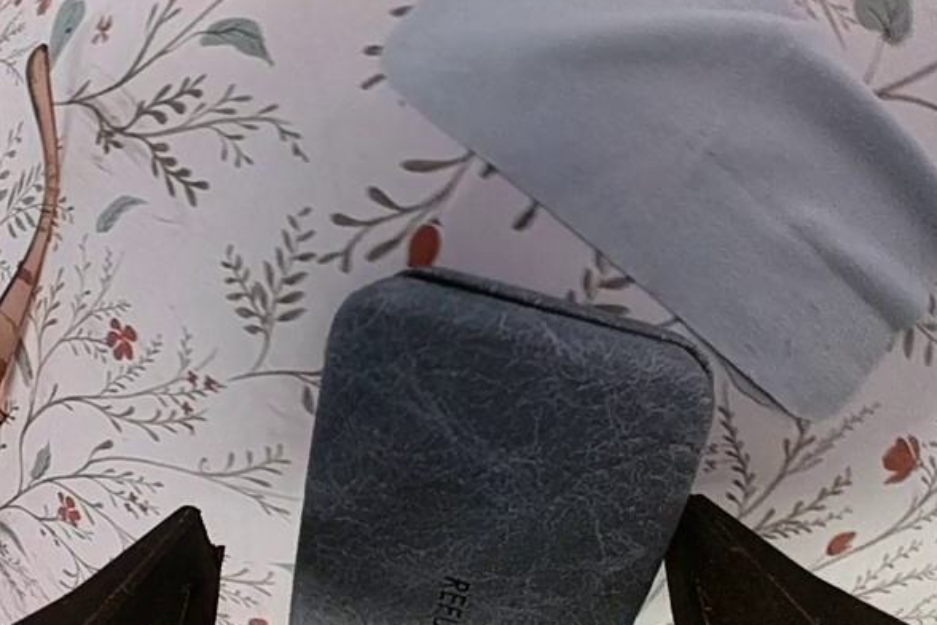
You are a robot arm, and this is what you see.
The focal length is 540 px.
In this image, the depth of the grey-blue case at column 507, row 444 is roughly 0.086 m.
The left-right offset of the grey-blue case with respect to the end effector is 0.011 m right.
From the wrist cam's viewpoint, getting the tool on the grey-blue case means going up.
